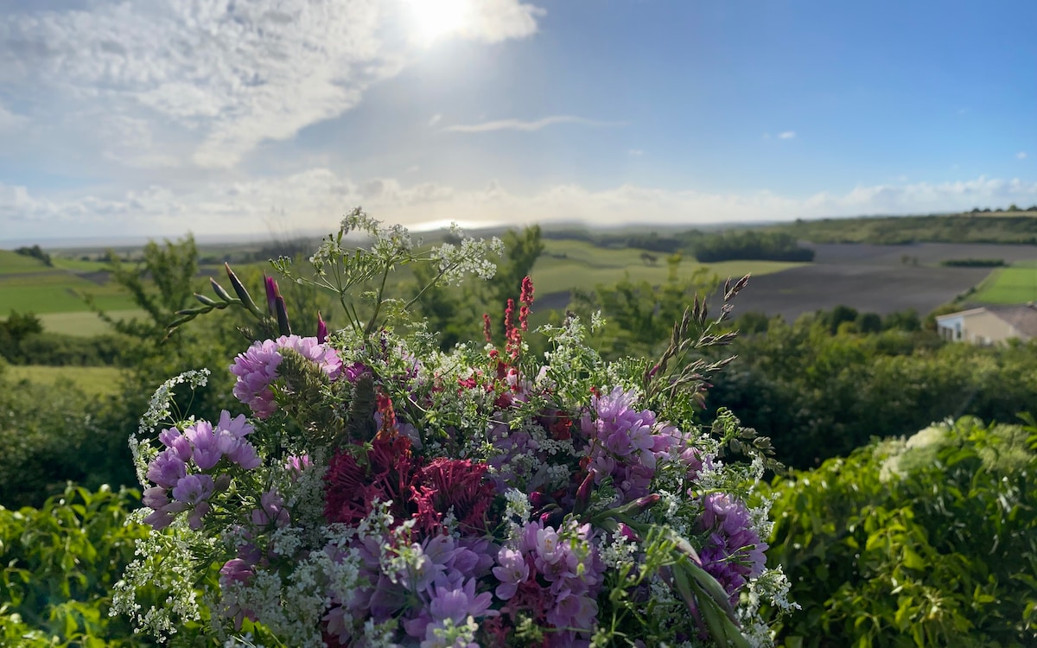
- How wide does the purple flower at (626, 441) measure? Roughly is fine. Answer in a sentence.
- The true width of the purple flower at (626, 441) is 0.06 m.
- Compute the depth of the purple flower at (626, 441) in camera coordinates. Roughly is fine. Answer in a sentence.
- The camera is separated from the purple flower at (626, 441) by 0.44 m.
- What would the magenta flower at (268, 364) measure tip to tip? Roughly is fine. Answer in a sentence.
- Measured end to end, the magenta flower at (268, 364) is approximately 0.06 m.
